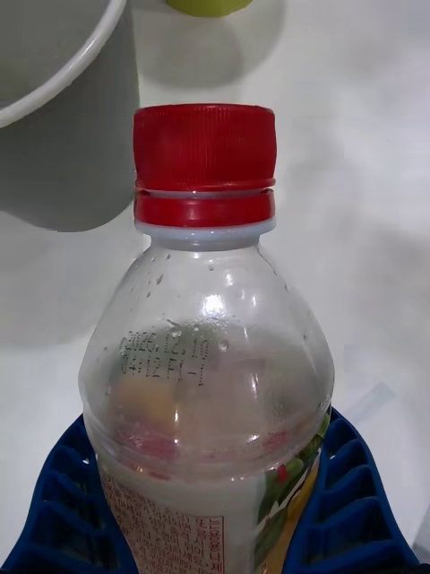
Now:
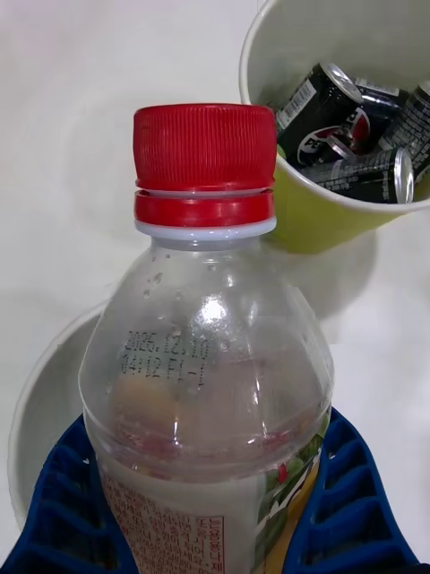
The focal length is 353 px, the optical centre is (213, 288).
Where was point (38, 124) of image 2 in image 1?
out of view
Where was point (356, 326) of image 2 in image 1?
[260, 95]
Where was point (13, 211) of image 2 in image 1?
out of view
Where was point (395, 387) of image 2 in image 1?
[301, 160]
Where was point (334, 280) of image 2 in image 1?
[236, 46]
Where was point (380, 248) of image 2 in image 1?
[288, 15]
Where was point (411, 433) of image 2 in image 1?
[318, 208]
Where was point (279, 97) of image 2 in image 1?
out of view
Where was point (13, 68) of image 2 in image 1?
out of view
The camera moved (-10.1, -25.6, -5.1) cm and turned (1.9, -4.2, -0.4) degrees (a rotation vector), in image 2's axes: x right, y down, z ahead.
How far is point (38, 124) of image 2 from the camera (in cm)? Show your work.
In image 1: out of view, so can't triangulate
Estimated depth: about 49.5 cm
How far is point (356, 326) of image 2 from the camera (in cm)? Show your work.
In image 1: (260, 95)
Lens distortion: small
Without the rotation = (260, 95) rotated by (-1.9, 4.2, 0.4) degrees = (287, 108)
Disparity in y = 108 - 326 = -218 px
Pixels from centre = 108 - 288 = -180 px
Depth = (focal length * move down - pixels from centre * move ahead) / disparity = (353 * (-25.6) - (-180) * (-5.1)) / (-218) = (-9036.8 - 918) / (-218) = -9954.8 / (-218) = 45.7 cm
